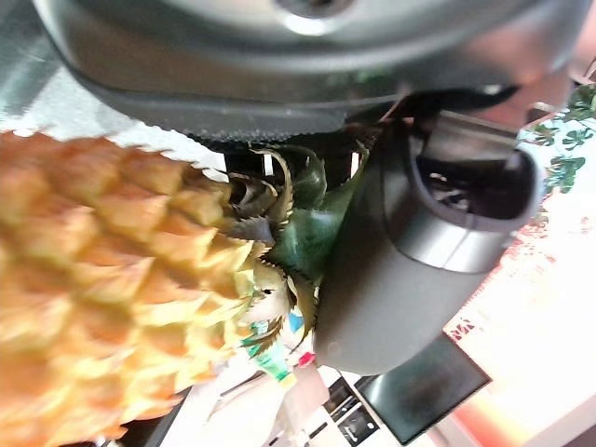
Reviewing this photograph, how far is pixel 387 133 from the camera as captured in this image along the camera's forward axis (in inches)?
2.22

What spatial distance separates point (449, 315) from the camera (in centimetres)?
6.6

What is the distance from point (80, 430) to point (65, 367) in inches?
0.96

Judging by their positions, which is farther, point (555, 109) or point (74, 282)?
point (74, 282)

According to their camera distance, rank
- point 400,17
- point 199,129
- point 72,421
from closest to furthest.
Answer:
point 400,17
point 199,129
point 72,421

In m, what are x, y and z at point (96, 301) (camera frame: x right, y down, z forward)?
(-0.061, 0.019, 0.080)

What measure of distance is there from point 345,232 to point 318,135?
0.110ft

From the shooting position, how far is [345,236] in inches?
2.69

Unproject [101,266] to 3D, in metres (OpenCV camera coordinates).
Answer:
(-0.059, 0.009, 0.081)

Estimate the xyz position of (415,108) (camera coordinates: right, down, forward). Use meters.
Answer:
(0.020, -0.024, 0.053)

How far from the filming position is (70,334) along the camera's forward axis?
7.8 cm

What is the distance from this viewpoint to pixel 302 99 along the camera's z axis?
0.166 feet

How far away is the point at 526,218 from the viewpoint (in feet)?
0.17

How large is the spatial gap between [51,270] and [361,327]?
85 millimetres

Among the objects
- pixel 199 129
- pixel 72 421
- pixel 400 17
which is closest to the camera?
pixel 400 17

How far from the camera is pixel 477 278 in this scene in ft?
0.19

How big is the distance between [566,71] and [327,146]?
0.06m

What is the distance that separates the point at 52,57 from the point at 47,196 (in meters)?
0.19

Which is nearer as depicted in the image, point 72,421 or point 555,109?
point 555,109

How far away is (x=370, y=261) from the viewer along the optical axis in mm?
61

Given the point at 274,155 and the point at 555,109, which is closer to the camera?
the point at 555,109

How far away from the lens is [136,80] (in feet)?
0.16
